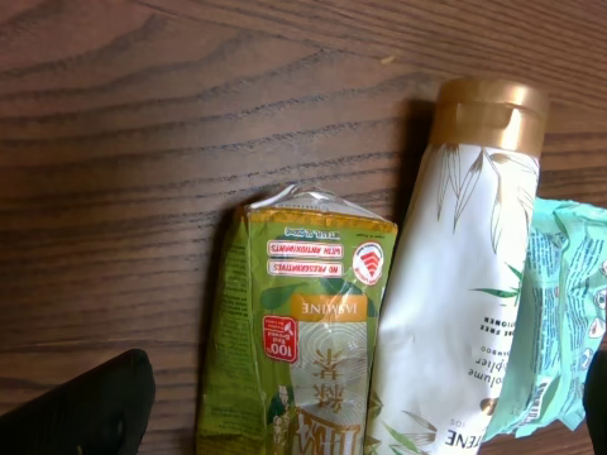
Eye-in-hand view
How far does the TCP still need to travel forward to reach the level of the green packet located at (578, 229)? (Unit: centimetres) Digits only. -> 11.3
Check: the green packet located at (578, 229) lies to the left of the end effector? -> No
